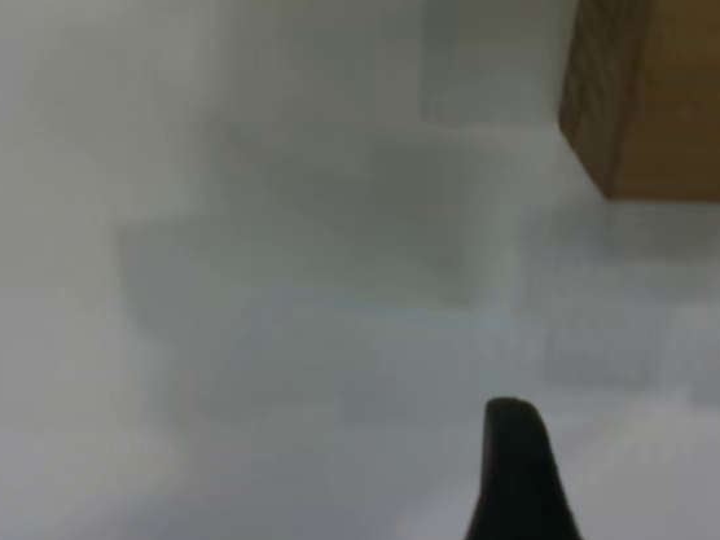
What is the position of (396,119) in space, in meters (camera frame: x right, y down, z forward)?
(0.007, -0.027, 0.141)

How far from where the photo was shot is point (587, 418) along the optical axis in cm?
17.2

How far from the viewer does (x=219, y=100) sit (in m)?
0.140

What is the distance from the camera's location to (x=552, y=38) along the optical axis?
134 mm

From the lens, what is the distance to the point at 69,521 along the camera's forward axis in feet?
0.609

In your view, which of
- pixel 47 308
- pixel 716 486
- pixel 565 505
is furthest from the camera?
pixel 716 486

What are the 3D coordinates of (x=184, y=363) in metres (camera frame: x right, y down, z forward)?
(-0.036, 0.019, 0.165)

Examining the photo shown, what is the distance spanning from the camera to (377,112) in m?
0.141

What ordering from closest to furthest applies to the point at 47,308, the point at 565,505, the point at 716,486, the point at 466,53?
1. the point at 565,505
2. the point at 466,53
3. the point at 47,308
4. the point at 716,486

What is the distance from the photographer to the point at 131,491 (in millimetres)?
182

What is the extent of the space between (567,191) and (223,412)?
85 millimetres

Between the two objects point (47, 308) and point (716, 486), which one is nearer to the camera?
point (47, 308)

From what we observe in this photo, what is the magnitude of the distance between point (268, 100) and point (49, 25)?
0.037 metres

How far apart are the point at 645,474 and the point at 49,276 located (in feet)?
0.442

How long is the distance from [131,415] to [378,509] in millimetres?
60

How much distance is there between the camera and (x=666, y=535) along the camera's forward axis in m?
0.188

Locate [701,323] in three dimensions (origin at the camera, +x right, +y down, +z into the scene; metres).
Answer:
(0.069, 0.011, 0.161)

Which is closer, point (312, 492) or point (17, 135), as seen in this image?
point (17, 135)

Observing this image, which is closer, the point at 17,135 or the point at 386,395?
the point at 17,135

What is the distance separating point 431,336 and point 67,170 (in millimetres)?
76

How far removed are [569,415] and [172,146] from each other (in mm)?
99

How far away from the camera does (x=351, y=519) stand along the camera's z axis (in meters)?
0.186

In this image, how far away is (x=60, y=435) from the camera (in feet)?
0.572
